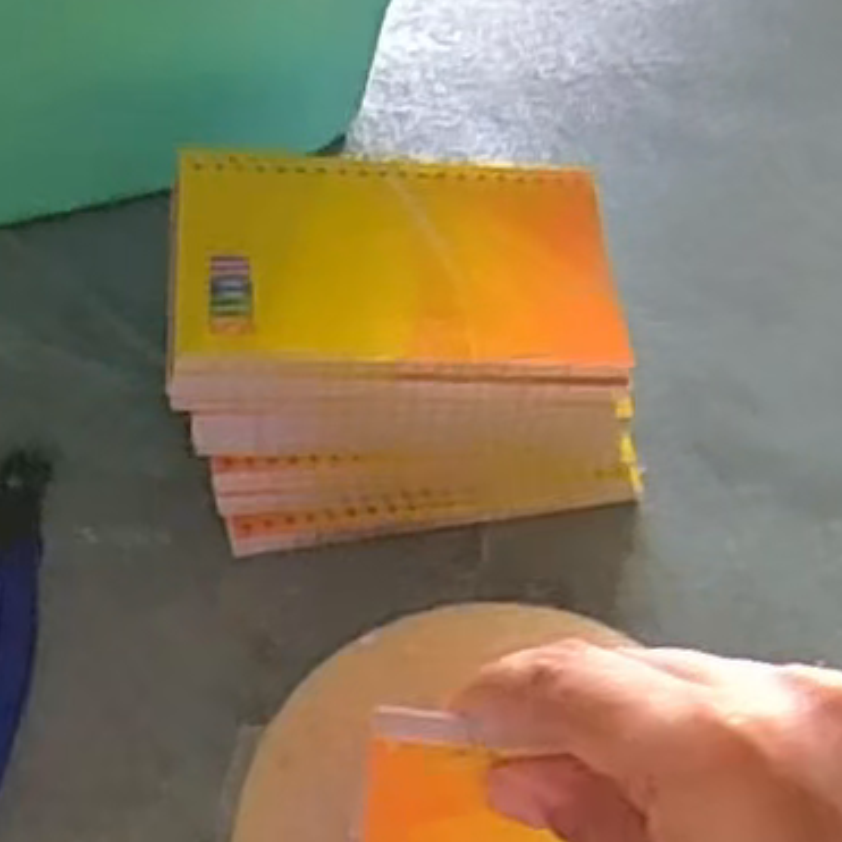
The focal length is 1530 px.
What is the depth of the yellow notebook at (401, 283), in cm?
45.2
